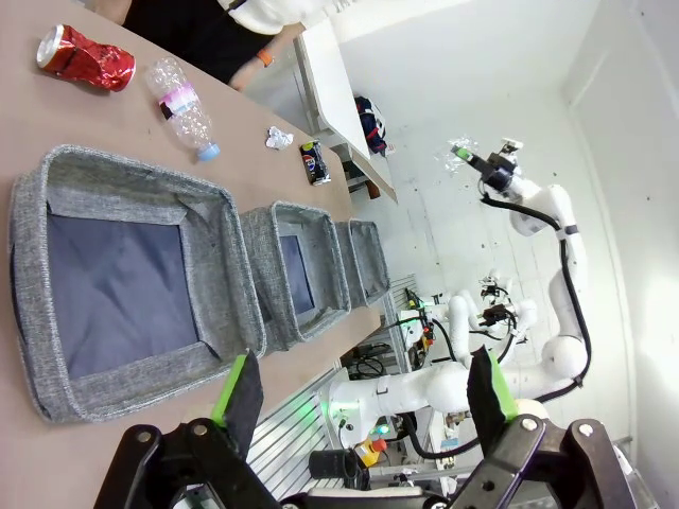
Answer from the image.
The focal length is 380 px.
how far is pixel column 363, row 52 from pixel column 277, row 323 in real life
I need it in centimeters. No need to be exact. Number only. 243
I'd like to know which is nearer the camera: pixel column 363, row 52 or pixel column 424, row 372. pixel column 424, row 372
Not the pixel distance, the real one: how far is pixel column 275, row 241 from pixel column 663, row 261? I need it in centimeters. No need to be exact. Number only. 293
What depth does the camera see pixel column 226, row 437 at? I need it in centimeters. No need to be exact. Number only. 10
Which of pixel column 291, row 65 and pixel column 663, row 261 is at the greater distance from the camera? pixel column 663, row 261
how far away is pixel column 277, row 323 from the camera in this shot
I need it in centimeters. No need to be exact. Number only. 56
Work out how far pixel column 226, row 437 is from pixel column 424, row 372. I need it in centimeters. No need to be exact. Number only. 98
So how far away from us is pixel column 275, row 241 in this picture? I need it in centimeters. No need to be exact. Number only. 55
